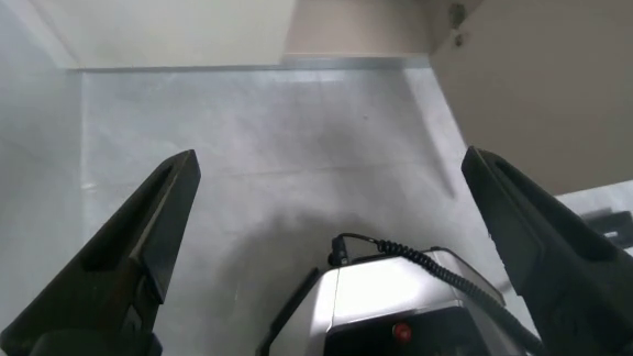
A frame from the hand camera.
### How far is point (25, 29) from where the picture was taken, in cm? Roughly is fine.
52 centimeters

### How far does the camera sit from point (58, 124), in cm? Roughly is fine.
61 centimeters

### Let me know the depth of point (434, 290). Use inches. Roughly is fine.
22 inches

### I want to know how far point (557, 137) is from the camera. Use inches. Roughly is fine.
24 inches

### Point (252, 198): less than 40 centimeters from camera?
no

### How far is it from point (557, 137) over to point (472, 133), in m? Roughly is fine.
0.19 meters

